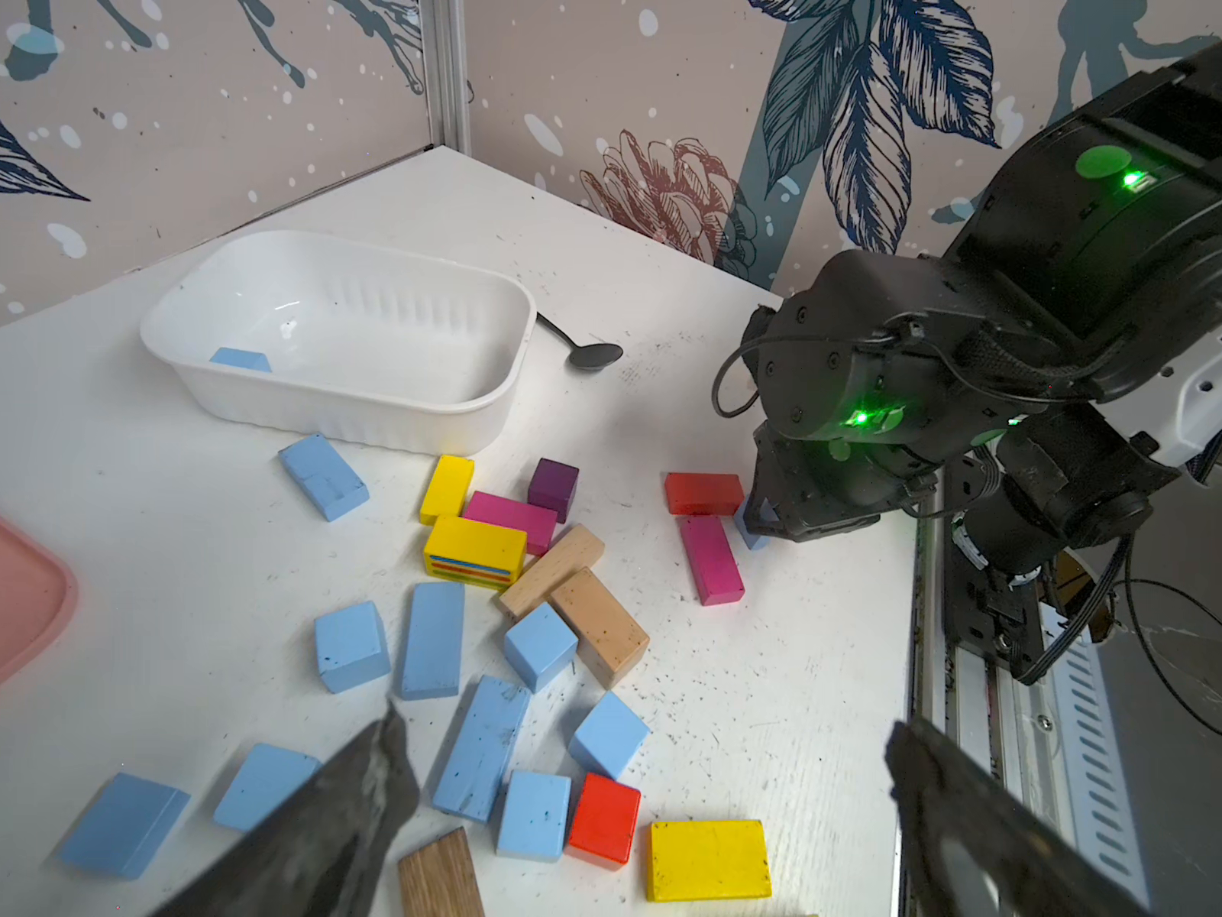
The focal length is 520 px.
If you measured from the camera, would the red block seen at [605, 823] or the white ribbed plastic tub be closer?
Answer: red block
Do you know how wide the red block seen at [605, 823] is (m)?
Answer: 0.029
